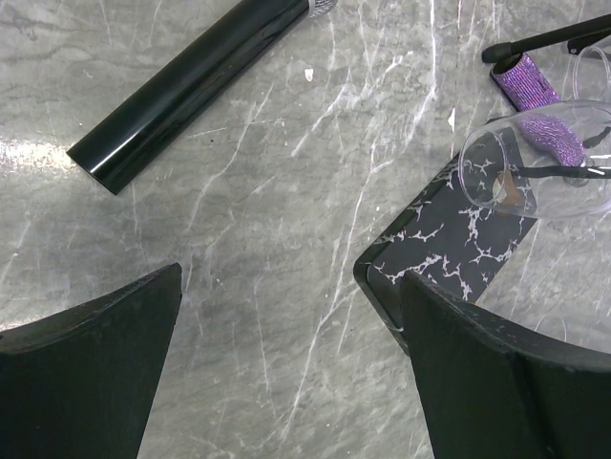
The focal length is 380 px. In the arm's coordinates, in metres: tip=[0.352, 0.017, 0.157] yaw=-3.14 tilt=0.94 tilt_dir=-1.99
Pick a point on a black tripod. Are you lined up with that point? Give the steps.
Black tripod: pixel (584, 33)
Going straight down, the gripper lands at: (201, 246)
Offset right in the image ≈ 0.347 m
Offset up in the image ≈ 0.202 m
Image right, in the arm's axes = (cos(yaw), sin(yaw)) = (cos(-3.14), sin(-3.14)) = (-1.000, -0.002)
Image up, in the arm's axes = (-sin(yaw), cos(yaw)) = (0.002, -1.000)
Move = offset right × image right + offset up × image up = 0.347 × (-1.000, -0.002) + 0.202 × (0.002, -1.000) = (-0.347, -0.203) m
New position = tip + move = (0.352, 0.017) + (-0.347, -0.203) = (0.005, -0.186) m
Distance to move = √((-0.347)² + (-0.203)²) = 0.402 m
Lined up (within 0.02 m)? 0.402 ≥ 0.02, so no
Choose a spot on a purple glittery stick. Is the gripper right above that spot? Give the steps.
Purple glittery stick: pixel (525, 85)
Going straight down, the gripper lands at: (201, 246)
Offset right in the image ≈ 0.345 m
Offset up in the image ≈ 0.169 m
Image right, in the arm's axes = (cos(yaw), sin(yaw)) = (cos(-3.14), sin(-3.14)) = (-1.000, -0.002)
Image up, in the arm's axes = (-sin(yaw), cos(yaw)) = (0.002, -1.000)
Move = offset right × image right + offset up × image up = 0.345 × (-1.000, -0.002) + 0.169 × (0.002, -1.000) = (-0.345, -0.170) m
New position = tip + move = (0.352, 0.017) + (-0.345, -0.170) = (0.007, -0.153) m
Distance to move = √((-0.345)² + (-0.170)²) = 0.385 m
Lined up (within 0.02 m)? 0.385 ≥ 0.02, so no
